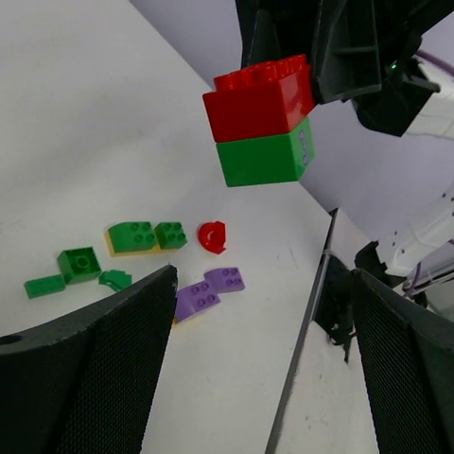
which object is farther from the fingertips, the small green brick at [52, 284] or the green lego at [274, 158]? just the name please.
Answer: the small green brick
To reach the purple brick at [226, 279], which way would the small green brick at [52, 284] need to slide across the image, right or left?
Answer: right
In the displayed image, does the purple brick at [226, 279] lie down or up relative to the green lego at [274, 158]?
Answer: down
